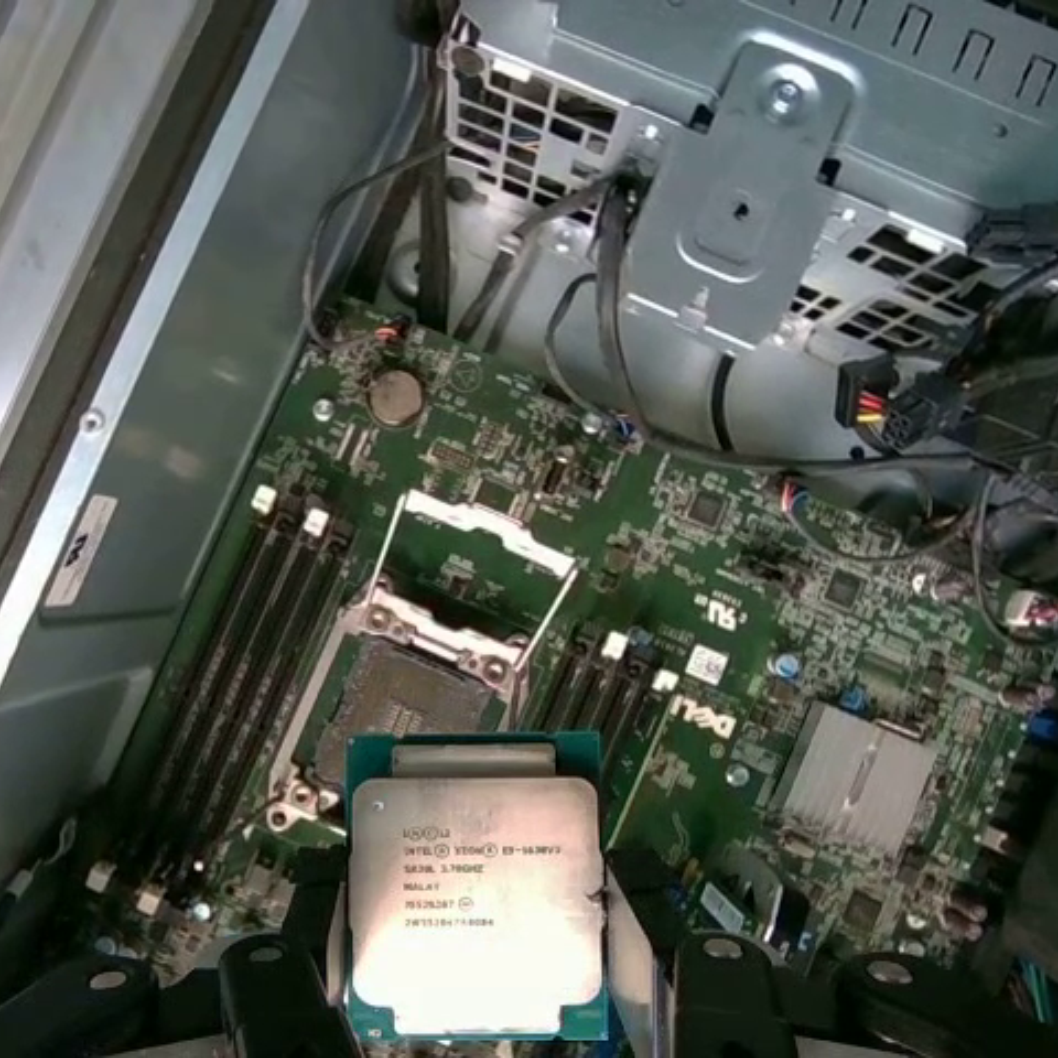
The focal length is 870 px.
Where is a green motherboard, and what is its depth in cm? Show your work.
Location: (735, 660)
Edges: (189, 607), (967, 930)
Size in pixels = √((967 - 189)² + (930 - 607)²) = 842 px
True size ≈ 30.8 cm
Depth = focal length × true size / size in pixels = 870 × 30.8 / 842 = 31.8 cm
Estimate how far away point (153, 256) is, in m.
0.18
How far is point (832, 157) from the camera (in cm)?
24.9
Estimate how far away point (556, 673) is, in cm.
31.8
